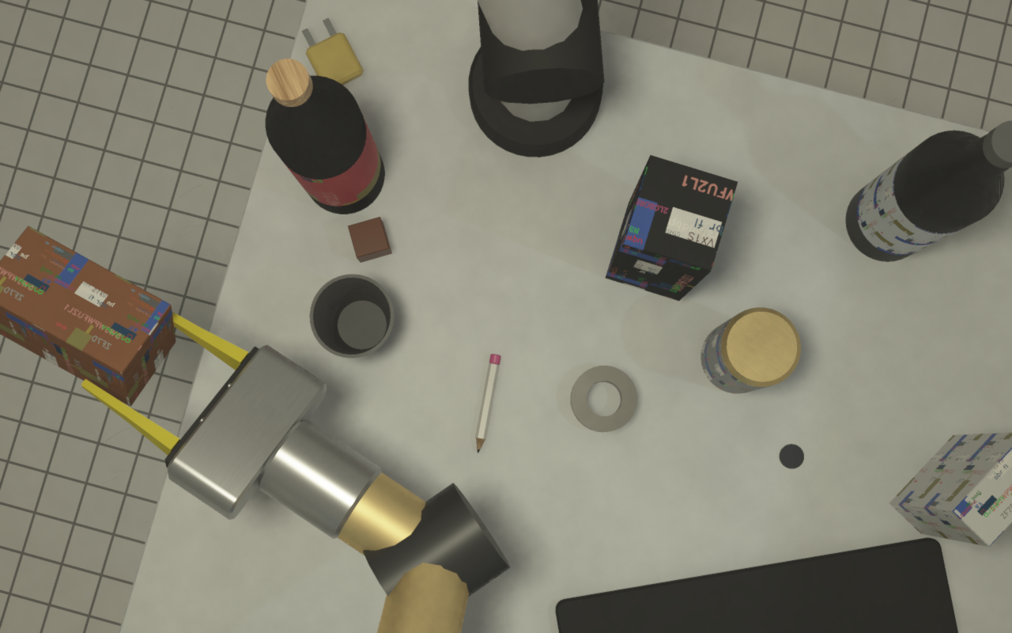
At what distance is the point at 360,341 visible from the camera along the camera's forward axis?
1.166 meters

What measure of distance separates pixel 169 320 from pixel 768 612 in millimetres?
577

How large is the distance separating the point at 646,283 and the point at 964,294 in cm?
30.0

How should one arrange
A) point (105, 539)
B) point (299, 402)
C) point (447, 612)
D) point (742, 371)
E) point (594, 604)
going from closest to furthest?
point (447, 612) → point (299, 402) → point (742, 371) → point (594, 604) → point (105, 539)

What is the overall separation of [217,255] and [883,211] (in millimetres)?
1101

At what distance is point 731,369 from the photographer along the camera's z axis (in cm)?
104.5

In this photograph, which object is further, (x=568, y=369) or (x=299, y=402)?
(x=568, y=369)

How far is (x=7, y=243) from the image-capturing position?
6.174 feet

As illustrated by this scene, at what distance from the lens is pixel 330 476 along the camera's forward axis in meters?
0.943

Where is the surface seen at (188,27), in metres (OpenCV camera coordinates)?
(-0.479, -0.436, 1.916)

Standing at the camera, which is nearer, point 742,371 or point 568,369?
point 742,371

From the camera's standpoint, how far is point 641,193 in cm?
98.8

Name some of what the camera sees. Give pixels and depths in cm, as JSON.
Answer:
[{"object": "box", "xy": [82, 316], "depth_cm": 94.7}, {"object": "cup", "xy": [352, 316], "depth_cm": 116.8}]

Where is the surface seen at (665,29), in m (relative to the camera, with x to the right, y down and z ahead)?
(0.240, -0.431, 1.912)

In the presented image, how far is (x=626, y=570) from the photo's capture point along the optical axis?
114.6 centimetres

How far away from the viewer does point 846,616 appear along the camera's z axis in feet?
3.702

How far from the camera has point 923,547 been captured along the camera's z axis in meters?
1.135

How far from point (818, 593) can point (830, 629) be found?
0.033 metres
